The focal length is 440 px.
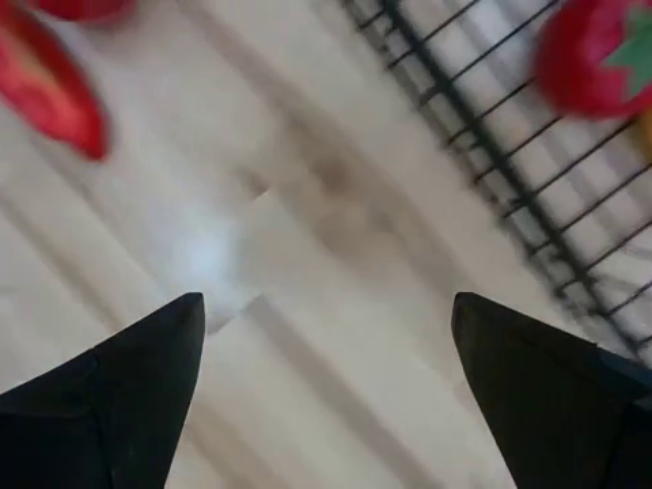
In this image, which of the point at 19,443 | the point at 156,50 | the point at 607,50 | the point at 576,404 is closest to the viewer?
the point at 19,443

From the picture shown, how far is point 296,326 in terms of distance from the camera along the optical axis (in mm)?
271

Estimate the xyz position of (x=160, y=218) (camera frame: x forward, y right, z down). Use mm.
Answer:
(261, -100, -16)

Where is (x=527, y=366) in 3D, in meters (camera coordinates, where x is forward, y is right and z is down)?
(0.086, 0.038, 0.023)

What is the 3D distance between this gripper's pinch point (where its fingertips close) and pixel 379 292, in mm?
166

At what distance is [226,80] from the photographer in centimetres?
25.7

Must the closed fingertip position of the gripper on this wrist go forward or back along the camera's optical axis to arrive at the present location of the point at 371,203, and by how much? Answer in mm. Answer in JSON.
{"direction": "forward", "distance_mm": 159}

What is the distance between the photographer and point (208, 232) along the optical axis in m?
0.263

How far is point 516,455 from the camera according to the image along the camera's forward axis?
9.0cm

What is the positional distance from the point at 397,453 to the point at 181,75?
0.876 ft

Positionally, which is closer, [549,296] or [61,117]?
[61,117]

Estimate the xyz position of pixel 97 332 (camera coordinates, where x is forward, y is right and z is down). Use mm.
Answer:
(263, -141, 54)

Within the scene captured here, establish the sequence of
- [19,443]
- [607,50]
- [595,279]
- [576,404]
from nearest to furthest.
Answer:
[19,443]
[576,404]
[607,50]
[595,279]

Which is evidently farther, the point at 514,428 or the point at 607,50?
the point at 607,50

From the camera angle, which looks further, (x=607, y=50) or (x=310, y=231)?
(x=310, y=231)

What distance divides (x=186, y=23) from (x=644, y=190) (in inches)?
11.53

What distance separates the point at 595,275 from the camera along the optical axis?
279mm

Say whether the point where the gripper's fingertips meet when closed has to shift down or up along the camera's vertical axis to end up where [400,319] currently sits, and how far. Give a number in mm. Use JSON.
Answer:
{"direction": "down", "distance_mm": 29}

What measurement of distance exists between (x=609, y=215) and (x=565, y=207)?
27 mm

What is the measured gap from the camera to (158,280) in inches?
10.36

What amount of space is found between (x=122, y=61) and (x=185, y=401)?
233mm

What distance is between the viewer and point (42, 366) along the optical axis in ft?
0.859

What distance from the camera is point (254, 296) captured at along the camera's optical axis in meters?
0.268

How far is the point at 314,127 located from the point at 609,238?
19.2 cm

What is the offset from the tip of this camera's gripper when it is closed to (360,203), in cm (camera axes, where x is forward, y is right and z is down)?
(15.9, 1.7, -4.3)

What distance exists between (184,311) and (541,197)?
246 millimetres

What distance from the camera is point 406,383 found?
0.279 meters
